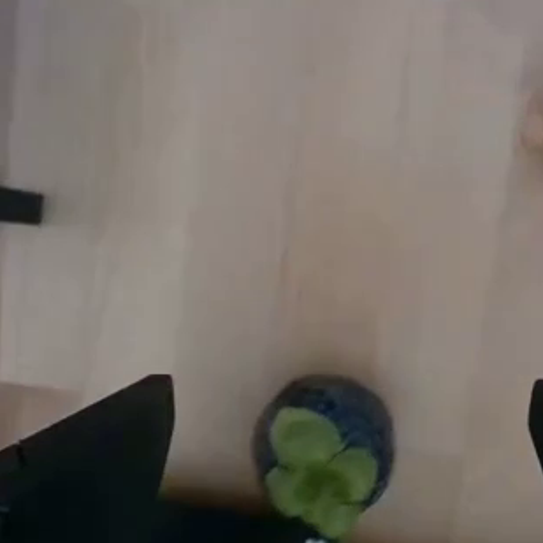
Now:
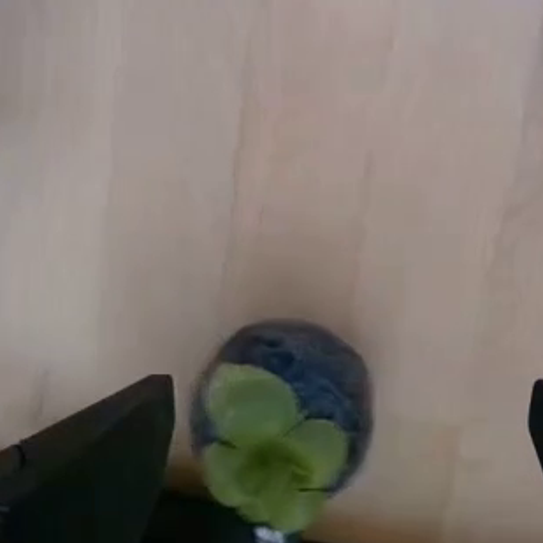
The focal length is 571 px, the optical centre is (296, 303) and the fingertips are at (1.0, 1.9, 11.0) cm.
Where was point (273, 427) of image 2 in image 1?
[321, 454]
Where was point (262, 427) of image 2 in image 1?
[313, 455]
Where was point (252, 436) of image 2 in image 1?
[305, 461]
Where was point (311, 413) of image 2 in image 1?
[350, 444]
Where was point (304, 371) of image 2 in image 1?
[344, 412]
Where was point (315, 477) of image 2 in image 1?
[353, 493]
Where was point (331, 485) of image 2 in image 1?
[364, 500]
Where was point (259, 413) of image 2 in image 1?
[310, 444]
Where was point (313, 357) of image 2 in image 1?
[349, 402]
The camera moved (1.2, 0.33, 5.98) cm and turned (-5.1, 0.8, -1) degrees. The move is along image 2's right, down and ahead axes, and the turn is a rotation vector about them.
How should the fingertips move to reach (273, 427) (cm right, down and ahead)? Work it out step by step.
In image 1: (321, 454)
Lens distortion: small
Corrected for the turn = (321, 454) rotated by (5.1, -0.8, 1) degrees = (310, 401)
Disparity in x = 310 - 273 = 37 px
Pixels from centre = 310 - 296 = 14 px
Depth = (focal length * move right - pixels from centre * move ahead) / disparity = (571 * 1.2 - 14 * 5.98) / 37 = (685.2 - 83.72) / 37 = 601.48 / 37 = 16.3 cm
Right of the camera = (x - centre x) * depth / focal length = (273 - 296) * 16.3 / 571 = -0.7 cm
Down from the camera = (y - centre y) * depth / focal length = (427 - 303) * 16.3 / 571 = 3.5 cm
Offset = (right, down, depth) - fingertips = (-0.7, 3.5, 16.3) - (1.0, 1.9, 11.0) = (-1.7, 1.6, 5.3) cm
Between the fingers? no
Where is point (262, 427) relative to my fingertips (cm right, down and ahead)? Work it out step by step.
In image 1: (313, 455)
Lens distortion: small
Corrected for the turn = (313, 455) rotated by (5.1, -0.8, 1) degrees = (303, 402)
Disparity in x = 303 - 262 = 41 px
Pixels from centre = 303 - 296 = 7 px
Depth = (focal length * move right - pixels from centre * move ahead) / disparity = (571 * 1.2 - 7 * 5.98) / 41 = (685.2 - 41.86) / 41 = 643.34 / 41 = 15.7 cm
Right of the camera = (x - centre x) * depth / focal length = (262 - 296) * 15.7 / 571 = -0.9 cm
Down from the camera = (y - centre y) * depth / focal length = (427 - 303) * 15.7 / 571 = 3.4 cm
Offset = (right, down, depth) - fingertips = (-0.9, 3.4, 15.7) - (1.0, 1.9, 11.0) = (-1.9, 1.5, 4.7) cm
Between the fingers? no
